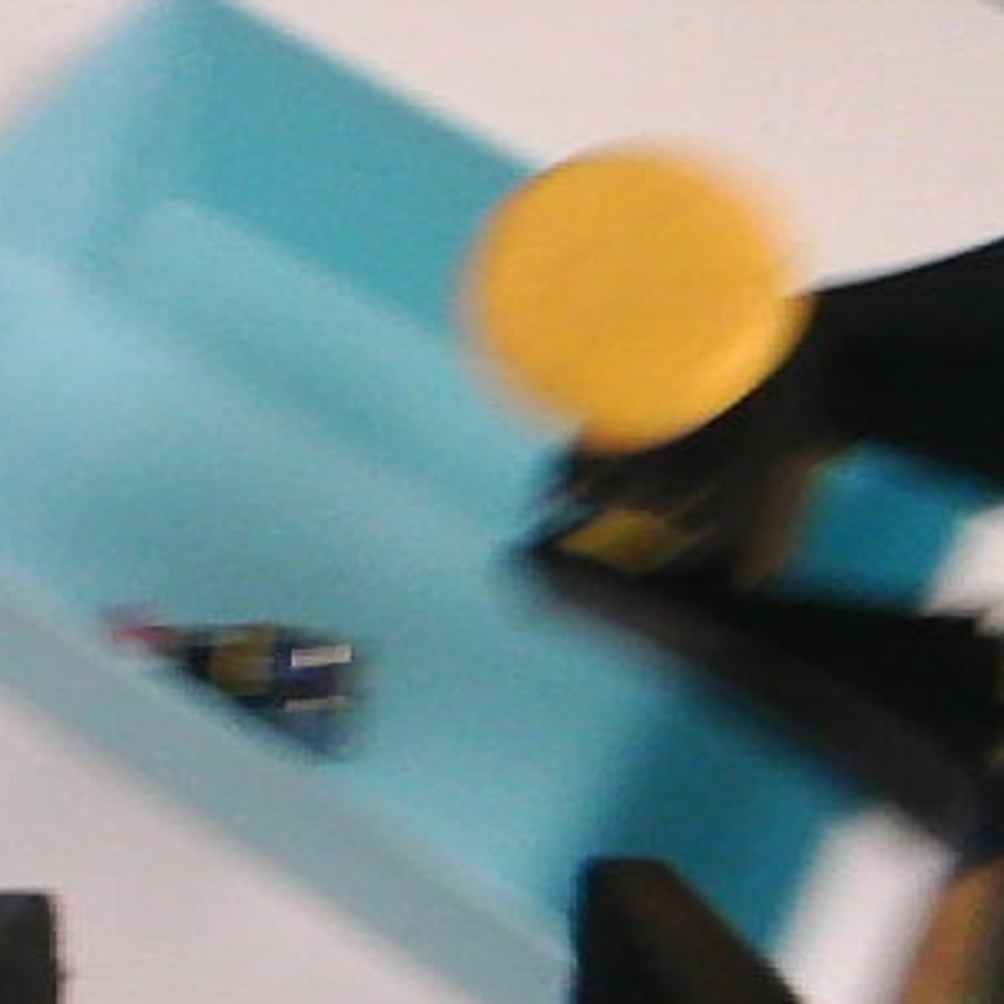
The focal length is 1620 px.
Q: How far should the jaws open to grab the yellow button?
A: approximately 36mm
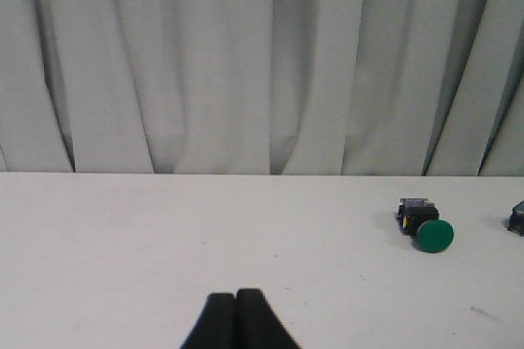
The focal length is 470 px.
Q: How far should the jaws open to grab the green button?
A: approximately 38mm
